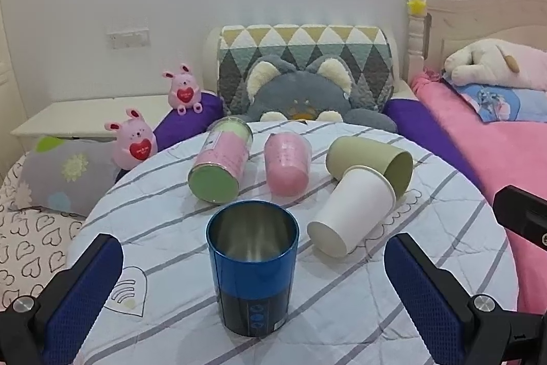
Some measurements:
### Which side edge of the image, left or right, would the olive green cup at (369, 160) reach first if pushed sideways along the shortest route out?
right

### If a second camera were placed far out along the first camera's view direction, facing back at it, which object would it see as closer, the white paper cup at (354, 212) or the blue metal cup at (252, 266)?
the white paper cup

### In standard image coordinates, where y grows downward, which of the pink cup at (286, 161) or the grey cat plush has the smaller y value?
the grey cat plush

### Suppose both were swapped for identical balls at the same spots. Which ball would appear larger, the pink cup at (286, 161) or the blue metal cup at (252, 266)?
the blue metal cup

